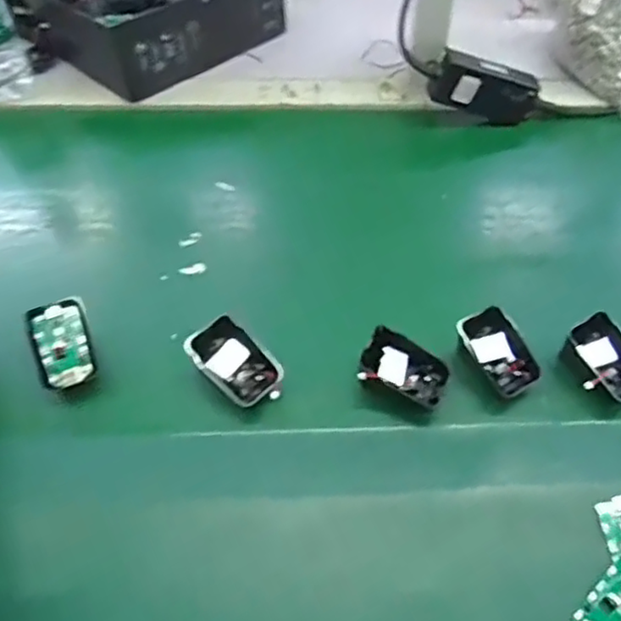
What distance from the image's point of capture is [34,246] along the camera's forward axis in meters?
0.620

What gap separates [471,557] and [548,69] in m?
0.589

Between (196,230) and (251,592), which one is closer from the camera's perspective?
(251,592)

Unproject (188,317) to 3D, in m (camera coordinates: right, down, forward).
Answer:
(-0.104, 0.005, 0.577)

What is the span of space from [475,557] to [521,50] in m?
0.621

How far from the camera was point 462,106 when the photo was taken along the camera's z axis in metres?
0.697

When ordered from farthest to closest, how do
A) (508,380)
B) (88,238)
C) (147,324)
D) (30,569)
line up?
(88,238), (147,324), (508,380), (30,569)

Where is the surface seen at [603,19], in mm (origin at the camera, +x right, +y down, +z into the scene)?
(325, -323, 700)

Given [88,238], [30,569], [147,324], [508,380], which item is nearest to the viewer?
[30,569]

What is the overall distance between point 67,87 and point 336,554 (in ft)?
1.954

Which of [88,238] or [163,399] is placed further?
[88,238]

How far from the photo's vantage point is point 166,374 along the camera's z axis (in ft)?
1.811

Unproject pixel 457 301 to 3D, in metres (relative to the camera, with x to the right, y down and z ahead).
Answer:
(0.147, -0.010, 0.652)

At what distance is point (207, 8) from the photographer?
0.731 meters

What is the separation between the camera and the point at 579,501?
47.2cm

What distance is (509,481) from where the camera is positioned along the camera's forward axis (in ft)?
1.620

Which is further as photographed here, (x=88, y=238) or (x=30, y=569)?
(x=88, y=238)

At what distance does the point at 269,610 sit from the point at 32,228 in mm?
402

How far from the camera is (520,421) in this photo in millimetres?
509

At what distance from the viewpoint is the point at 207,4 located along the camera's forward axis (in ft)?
2.392

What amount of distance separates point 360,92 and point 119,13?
27.7cm

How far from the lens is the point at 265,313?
0.562 metres

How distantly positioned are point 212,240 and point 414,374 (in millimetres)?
238
